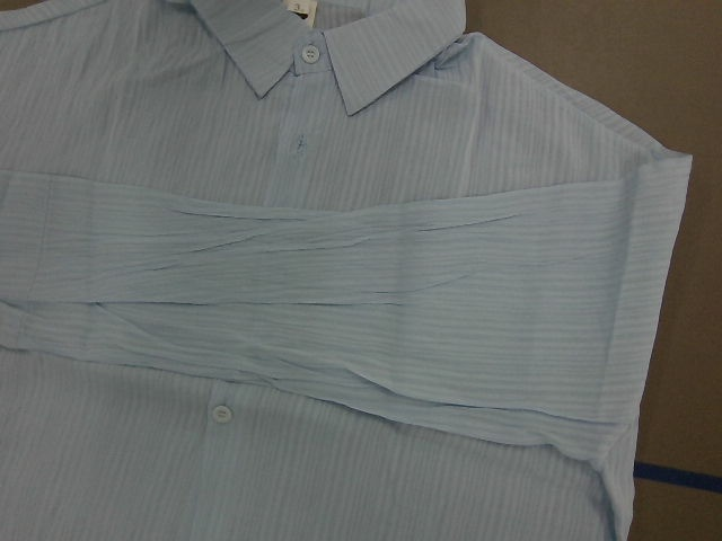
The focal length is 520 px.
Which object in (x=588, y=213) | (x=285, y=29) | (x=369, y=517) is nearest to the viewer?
(x=369, y=517)

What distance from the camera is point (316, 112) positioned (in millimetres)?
368

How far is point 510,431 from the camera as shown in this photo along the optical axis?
1.087ft

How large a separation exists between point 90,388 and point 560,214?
33.3cm

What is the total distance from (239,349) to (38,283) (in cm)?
14.7

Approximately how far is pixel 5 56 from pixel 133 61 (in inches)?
3.81

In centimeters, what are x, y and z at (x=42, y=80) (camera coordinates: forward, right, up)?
(37.8, -23.3, 13.7)

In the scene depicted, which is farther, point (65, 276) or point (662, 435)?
point (65, 276)

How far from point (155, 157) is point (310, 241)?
0.416 ft

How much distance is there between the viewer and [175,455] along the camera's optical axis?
336mm

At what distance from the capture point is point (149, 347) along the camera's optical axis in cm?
34.7

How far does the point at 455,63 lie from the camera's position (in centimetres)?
36.8

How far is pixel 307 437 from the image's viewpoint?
1.100 ft

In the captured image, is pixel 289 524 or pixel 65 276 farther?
pixel 65 276

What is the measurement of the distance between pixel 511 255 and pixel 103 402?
0.287 m

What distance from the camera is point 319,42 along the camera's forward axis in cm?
37.3

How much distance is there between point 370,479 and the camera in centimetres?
33.0

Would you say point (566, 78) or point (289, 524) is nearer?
point (289, 524)

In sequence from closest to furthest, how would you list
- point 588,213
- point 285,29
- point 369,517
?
point 369,517 → point 588,213 → point 285,29

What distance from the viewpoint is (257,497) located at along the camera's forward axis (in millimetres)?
331

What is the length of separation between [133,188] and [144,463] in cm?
18.5

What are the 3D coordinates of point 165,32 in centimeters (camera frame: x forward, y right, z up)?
(38.1, -14.4, 17.4)

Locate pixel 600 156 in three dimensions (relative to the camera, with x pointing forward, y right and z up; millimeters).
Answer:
(358, 164, 78)
